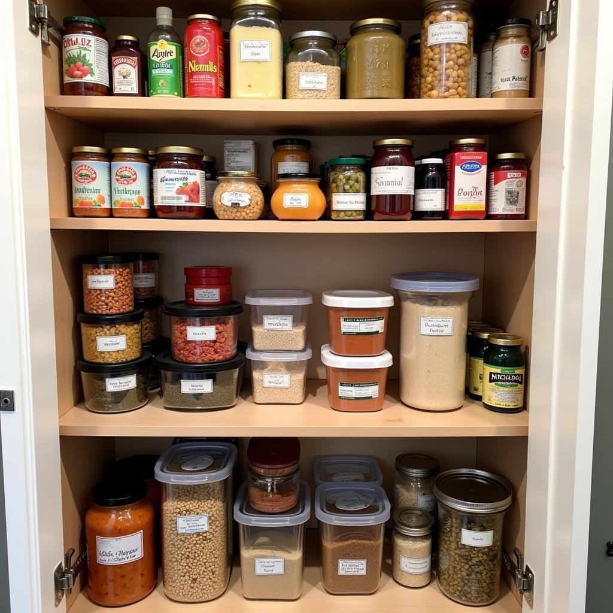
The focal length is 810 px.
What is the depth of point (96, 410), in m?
1.356
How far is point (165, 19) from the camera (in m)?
1.293
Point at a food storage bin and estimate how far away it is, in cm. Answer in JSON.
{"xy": [197, 518], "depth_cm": 134.8}
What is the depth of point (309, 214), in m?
1.319
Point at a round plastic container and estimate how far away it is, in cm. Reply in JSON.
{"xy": [434, 337], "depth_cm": 135.2}
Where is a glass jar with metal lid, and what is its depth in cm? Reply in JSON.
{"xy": [470, 534], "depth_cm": 134.1}
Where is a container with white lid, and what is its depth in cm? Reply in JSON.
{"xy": [272, 547], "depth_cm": 137.5}
